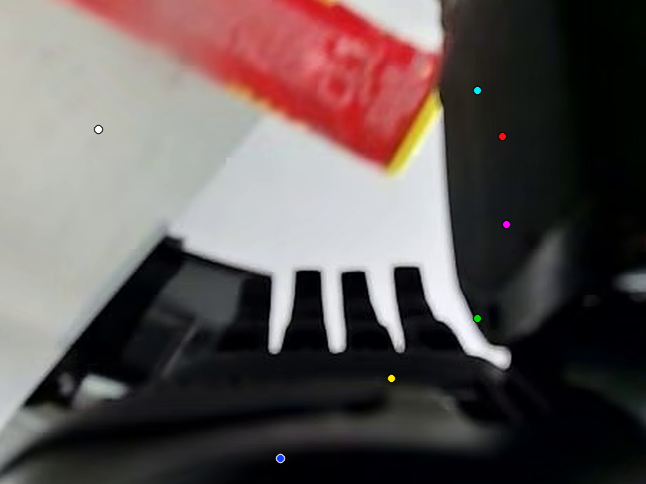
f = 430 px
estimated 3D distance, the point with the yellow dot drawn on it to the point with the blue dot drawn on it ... 0.022 m.
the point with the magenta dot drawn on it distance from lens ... 0.061 m.
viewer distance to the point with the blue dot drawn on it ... 0.055 m.
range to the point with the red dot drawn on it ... 0.064 m.
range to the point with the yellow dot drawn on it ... 0.067 m.
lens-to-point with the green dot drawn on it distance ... 0.067 m.
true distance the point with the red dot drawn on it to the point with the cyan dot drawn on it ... 0.012 m.
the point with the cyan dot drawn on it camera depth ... 0.071 m.
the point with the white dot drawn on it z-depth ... 0.363 m.
